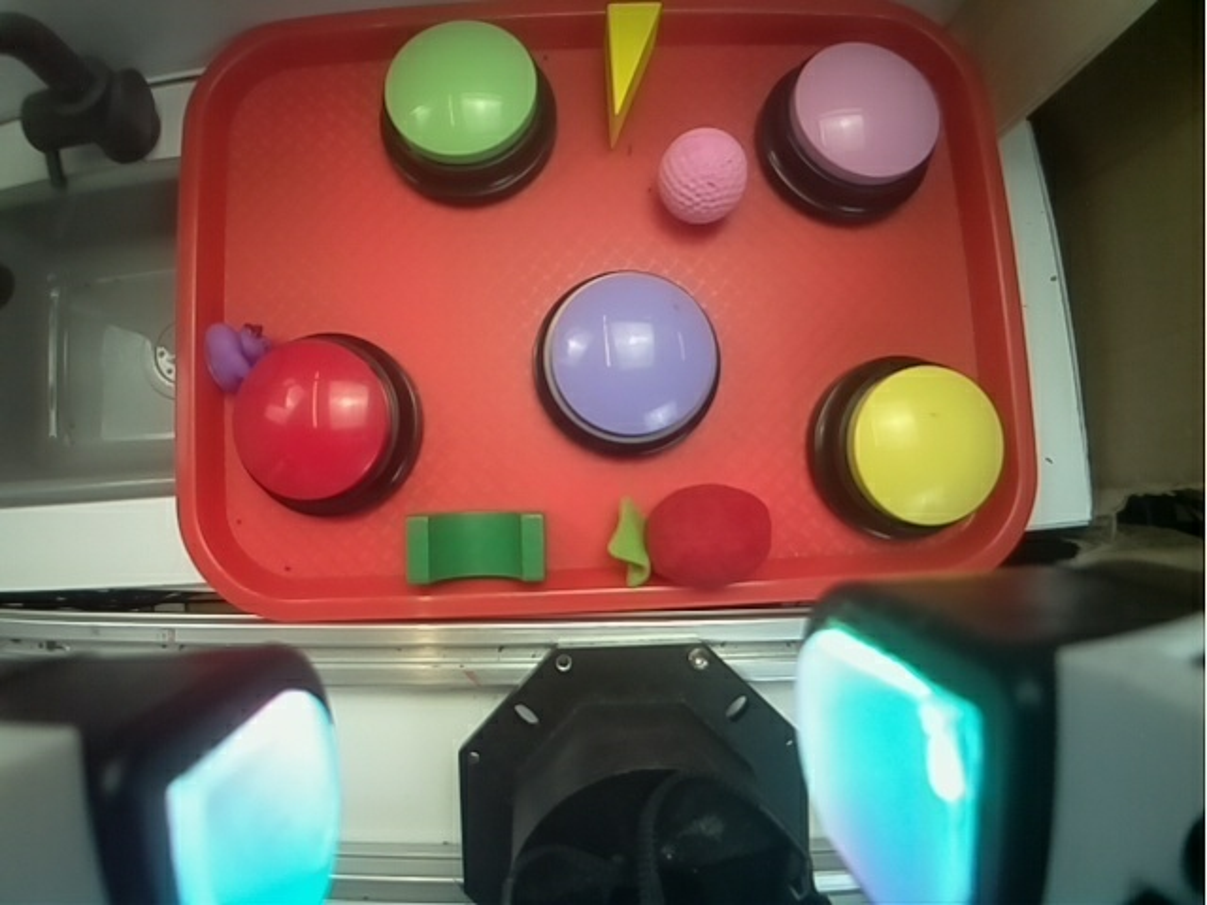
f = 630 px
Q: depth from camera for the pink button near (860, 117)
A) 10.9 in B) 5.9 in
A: A)
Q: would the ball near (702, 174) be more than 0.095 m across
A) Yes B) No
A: B)
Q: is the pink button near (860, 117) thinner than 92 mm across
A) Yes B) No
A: A)
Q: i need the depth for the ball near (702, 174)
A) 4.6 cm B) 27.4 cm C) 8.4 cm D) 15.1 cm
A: B)
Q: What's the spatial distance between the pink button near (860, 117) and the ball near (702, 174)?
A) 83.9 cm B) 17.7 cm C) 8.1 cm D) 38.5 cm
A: C)
